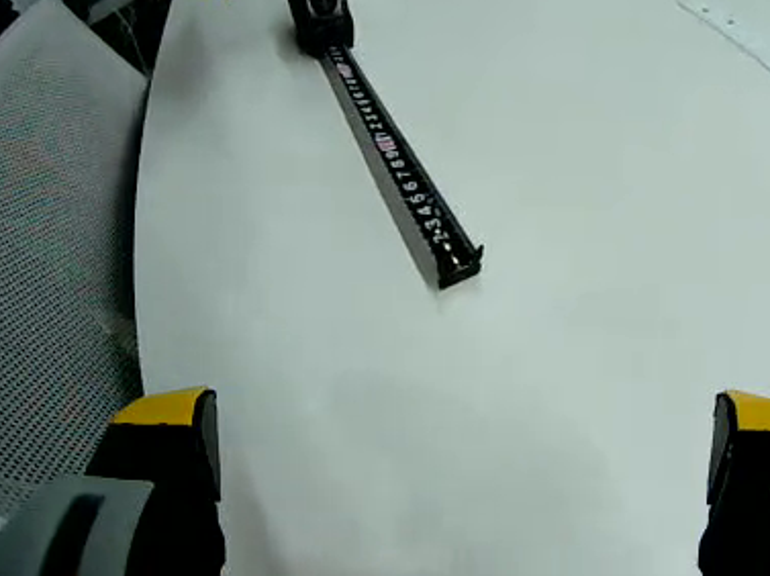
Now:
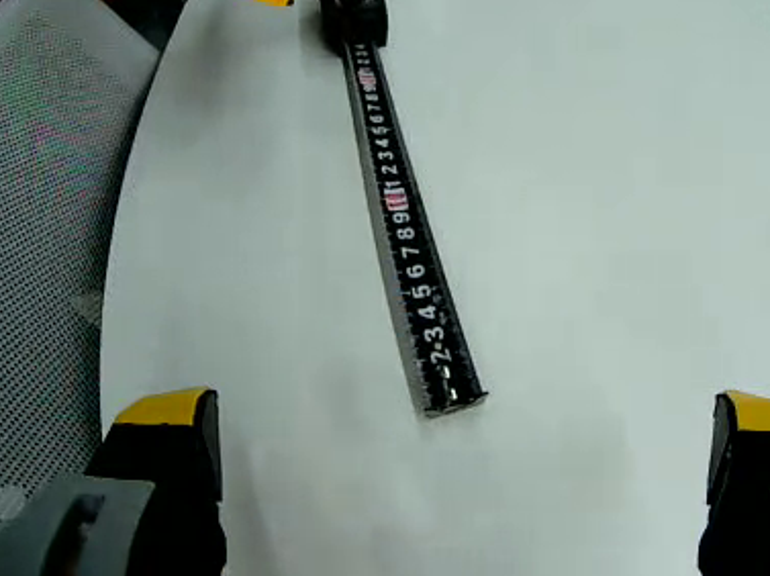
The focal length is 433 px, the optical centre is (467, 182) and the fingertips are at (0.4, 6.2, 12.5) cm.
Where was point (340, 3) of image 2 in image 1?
[314, 13]
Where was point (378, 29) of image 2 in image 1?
[347, 33]
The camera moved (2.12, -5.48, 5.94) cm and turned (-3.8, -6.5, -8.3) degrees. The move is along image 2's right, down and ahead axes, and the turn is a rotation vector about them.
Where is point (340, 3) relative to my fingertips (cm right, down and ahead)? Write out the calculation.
Same point in image 1: (314, 13)
Lens distortion: large, but it has little effect on this depth
Without the rotation = (314, 13) rotated by (3.8, 6.5, 8.3) degrees = (391, -32)
Parallax in x = 391 - 340 = 51 px
Pixels from centre = 391 - 467 = -76 px
Depth = (focal length × move right - pixels from centre × move ahead) / parallax = (433 × 2.12 - (-76) × 5.94) / 51 = (917.96 - (-451.44)) / 51 = 1369.4 / 51 = 26.9 cm
Right of the camera ≈ -8.7 cm
Down from the camera ≈ -12.2 cm
From the fingertips = (right, down, depth) - fingertips = (-8.7, -12.2, 26.9) - (0.4, 6.2, 12.5) = (-9.1, -18.4, 14.4) cm
Between the fingers? no
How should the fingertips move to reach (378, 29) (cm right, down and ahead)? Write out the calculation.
Same point in image 1: (347, 33)
Lens distortion: too large to triangulate
Depth by eye ≈ 29.3 cm
Right of the camera ≈ -6.3 cm
Down from the camera ≈ -11.0 cm
From the fingertips = (right, down, depth) - fingertips = (-6.3, -11.0, 29.3) - (0.4, 6.2, 12.5) = (-6.7, -17.2, 16.8) cm
Between the fingers? no
